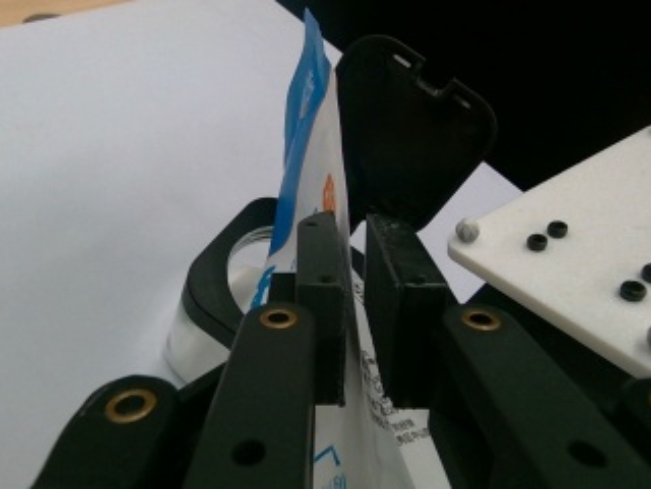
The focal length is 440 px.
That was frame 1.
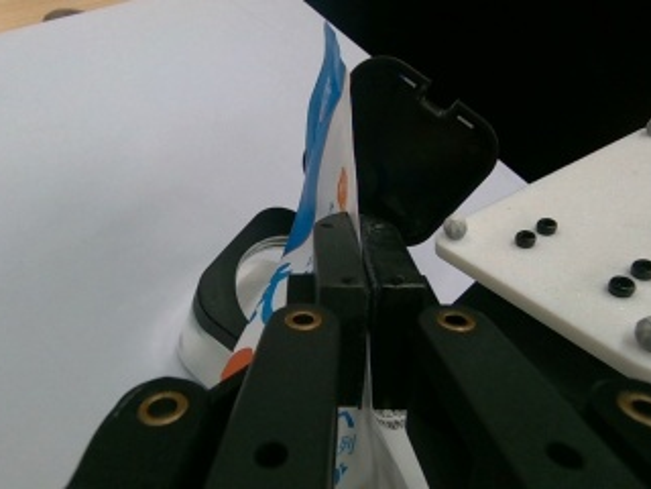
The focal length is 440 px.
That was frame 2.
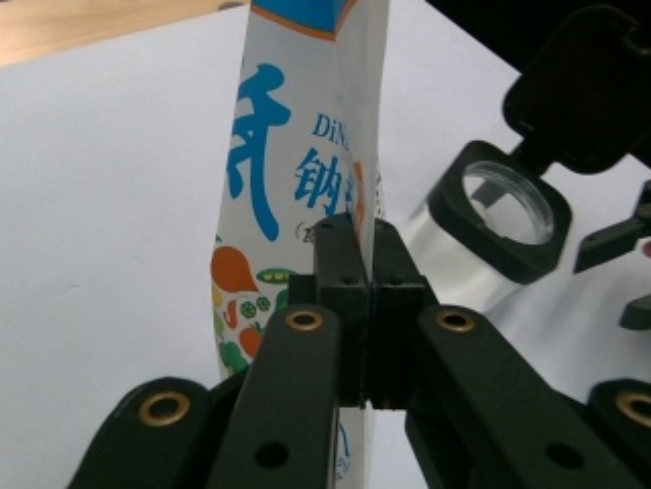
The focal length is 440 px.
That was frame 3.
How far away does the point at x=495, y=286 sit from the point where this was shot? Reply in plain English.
The camera sees the point at x=495, y=286 at a depth of 24.1 cm.

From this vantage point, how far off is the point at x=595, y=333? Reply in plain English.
The distance from the camera to the point at x=595, y=333 comes out to 33.0 cm.

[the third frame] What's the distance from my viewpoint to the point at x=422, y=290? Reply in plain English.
Relative to the camera, the point at x=422, y=290 sits at a depth of 8.1 cm.

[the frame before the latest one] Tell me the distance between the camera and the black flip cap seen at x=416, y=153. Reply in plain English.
The distance from the camera to the black flip cap seen at x=416, y=153 comes out to 19.4 cm.

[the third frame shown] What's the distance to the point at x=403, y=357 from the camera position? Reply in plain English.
The camera depth at the point at x=403, y=357 is 8.4 cm.

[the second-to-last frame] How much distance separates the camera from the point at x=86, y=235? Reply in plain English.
Relative to the camera, the point at x=86, y=235 sits at a depth of 25.6 cm.

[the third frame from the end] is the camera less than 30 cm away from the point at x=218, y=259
Yes

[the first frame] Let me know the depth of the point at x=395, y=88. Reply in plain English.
By my estimate, the point at x=395, y=88 is 18.2 cm from the camera.

